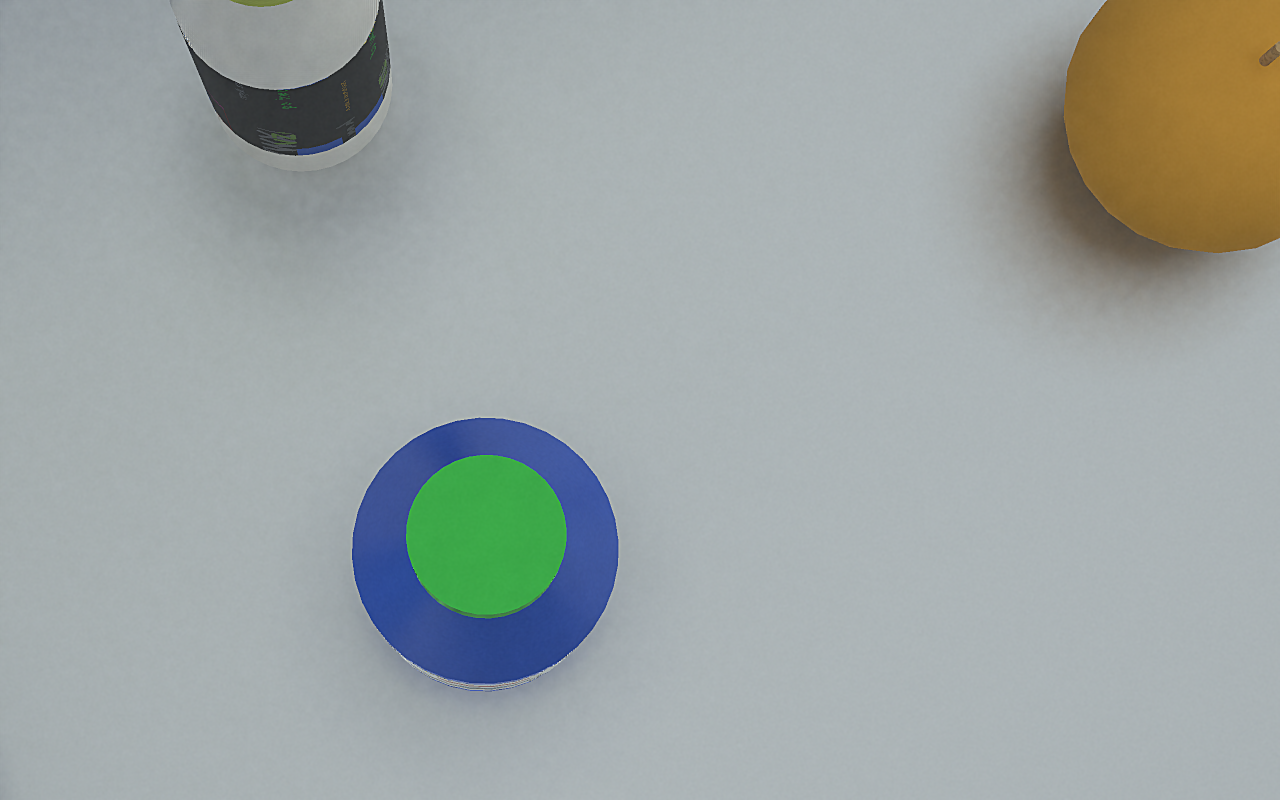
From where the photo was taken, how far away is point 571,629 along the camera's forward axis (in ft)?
1.448

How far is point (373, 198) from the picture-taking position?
1.751ft

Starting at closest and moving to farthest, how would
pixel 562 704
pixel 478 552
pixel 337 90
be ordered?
pixel 478 552
pixel 337 90
pixel 562 704

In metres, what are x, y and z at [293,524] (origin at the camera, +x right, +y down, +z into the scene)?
(-0.081, 0.029, 0.521)

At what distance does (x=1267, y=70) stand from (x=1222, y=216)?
3.4 centimetres

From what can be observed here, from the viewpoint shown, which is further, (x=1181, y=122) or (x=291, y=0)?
(x=1181, y=122)

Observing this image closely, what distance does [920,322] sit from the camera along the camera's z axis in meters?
0.539

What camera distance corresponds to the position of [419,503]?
41.4 cm

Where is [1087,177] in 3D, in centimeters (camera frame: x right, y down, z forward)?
(10.4, -5.2, 51.7)

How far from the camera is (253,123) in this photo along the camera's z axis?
1.628 ft

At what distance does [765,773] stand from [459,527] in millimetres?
139

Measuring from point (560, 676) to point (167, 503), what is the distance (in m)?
0.101

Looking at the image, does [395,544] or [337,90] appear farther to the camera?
[337,90]

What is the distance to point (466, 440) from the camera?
44.2 centimetres

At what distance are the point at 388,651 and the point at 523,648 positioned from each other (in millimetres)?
89

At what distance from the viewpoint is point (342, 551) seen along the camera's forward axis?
20.49 inches

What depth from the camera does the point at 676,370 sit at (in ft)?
1.748

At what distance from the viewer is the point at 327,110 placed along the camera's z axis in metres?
0.490

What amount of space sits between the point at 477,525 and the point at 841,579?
139 mm

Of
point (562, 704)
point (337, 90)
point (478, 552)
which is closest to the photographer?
point (478, 552)

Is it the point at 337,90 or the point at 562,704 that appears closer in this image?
the point at 337,90

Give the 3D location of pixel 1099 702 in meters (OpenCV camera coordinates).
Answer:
(0.109, 0.072, 0.528)

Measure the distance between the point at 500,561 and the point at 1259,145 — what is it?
0.650ft
